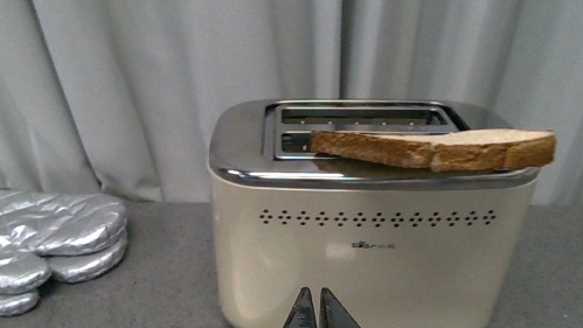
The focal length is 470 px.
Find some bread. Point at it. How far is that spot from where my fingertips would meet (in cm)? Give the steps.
Where the fingertips would meet: at (301, 300), depth ≈ 10.0 cm
Bread: at (434, 148), depth ≈ 24.8 cm
Forward = object depth - fingertip depth = 24.8 - 10.0 = 14.8 cm
Right of the fingertips ≈ 8.2 cm
Down from the fingertips ≈ -4.8 cm
Distance = sqrt(forward^2 + right^2 + down^2) = sqrt(14.8^2 + 8.2^2 + (-4.8)^2) = 17.6 cm
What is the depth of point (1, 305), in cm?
45.4
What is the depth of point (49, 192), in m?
0.631
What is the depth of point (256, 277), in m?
0.374
